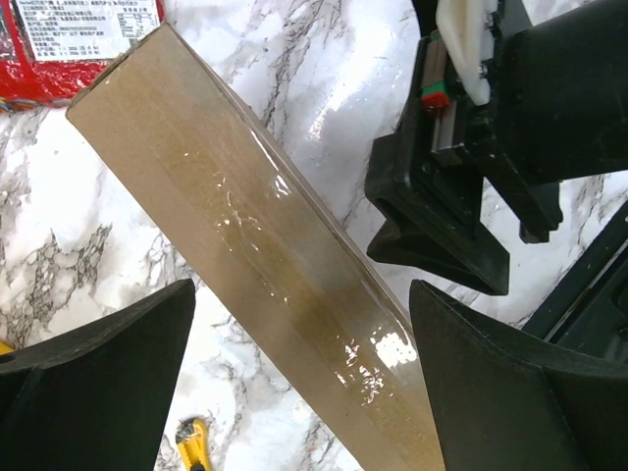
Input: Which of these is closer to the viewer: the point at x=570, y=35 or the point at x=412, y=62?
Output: The closer one is the point at x=570, y=35.
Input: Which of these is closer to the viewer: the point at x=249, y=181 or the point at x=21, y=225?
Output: The closer one is the point at x=249, y=181.
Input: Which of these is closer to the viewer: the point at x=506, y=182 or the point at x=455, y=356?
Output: The closer one is the point at x=455, y=356.
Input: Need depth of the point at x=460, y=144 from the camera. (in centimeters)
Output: Around 11 centimeters.
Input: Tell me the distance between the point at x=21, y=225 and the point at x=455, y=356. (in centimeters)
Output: Straight line: 41 centimeters.
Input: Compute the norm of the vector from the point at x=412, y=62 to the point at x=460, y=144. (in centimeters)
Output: The distance is about 26 centimeters.
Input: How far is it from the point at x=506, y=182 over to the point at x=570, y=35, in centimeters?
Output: Straight line: 5 centimeters.
